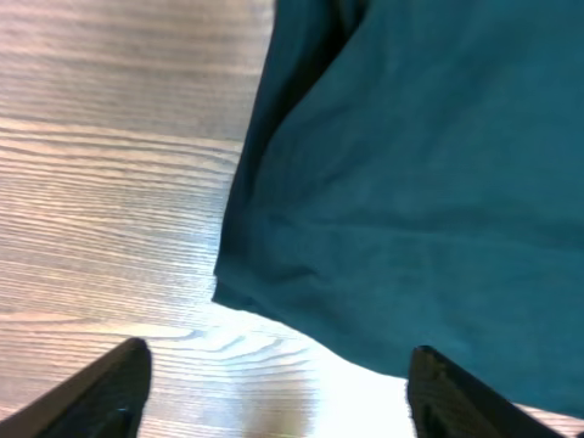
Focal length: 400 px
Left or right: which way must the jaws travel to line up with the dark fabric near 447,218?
Right
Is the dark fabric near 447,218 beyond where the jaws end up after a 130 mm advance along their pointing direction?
Yes
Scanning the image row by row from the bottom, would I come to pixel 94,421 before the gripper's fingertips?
Yes
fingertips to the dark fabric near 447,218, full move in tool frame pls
112 mm right, 45 mm down, 171 mm forward
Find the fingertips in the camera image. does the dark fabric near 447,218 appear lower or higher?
Higher
